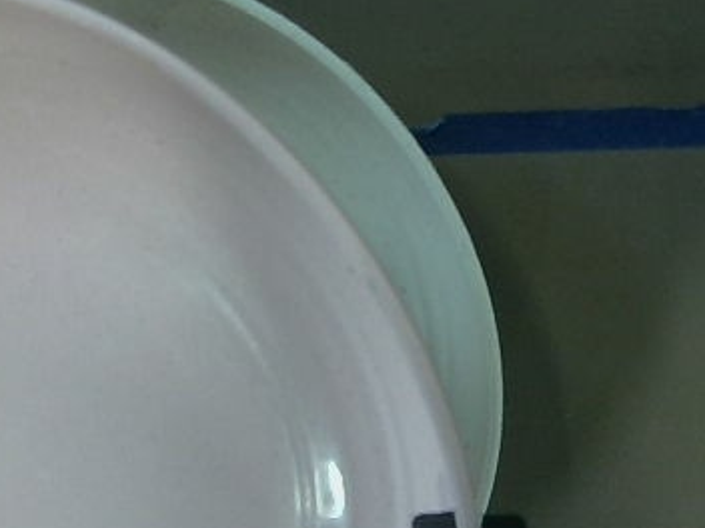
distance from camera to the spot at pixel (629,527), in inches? 9.4 in
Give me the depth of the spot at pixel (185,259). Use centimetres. 16.6 cm
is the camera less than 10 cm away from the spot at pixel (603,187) no
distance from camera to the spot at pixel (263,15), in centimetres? 18.8 cm
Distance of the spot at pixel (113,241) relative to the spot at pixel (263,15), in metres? 0.056 m
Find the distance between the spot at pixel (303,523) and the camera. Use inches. 7.0 in
